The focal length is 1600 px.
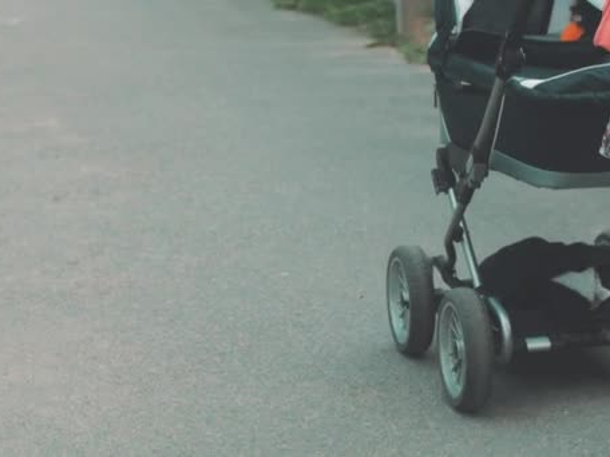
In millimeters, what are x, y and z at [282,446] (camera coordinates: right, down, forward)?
(-65, 647, 4720)

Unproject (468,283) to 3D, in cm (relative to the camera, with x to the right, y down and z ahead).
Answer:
(54, 18, 526)

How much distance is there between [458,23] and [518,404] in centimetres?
121

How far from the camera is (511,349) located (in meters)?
4.72

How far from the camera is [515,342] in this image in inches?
188

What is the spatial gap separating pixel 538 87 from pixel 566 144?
187 millimetres

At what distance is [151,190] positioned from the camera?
27.5ft

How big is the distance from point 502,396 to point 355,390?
0.49 meters

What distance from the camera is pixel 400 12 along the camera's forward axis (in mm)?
13484

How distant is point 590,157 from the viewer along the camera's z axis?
466 centimetres

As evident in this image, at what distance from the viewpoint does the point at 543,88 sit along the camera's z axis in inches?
182

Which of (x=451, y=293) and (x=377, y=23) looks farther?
(x=377, y=23)

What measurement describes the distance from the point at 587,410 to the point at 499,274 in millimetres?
557

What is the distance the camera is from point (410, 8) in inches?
528

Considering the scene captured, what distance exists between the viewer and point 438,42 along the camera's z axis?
5.14m

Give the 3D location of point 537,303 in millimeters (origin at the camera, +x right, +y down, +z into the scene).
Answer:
(733, 239, 5031)

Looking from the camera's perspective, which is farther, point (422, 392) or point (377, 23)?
point (377, 23)

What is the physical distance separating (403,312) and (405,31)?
27.1ft

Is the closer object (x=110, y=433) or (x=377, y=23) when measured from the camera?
(x=110, y=433)

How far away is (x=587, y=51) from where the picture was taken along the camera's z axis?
4.84m

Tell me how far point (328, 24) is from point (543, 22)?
33.4ft
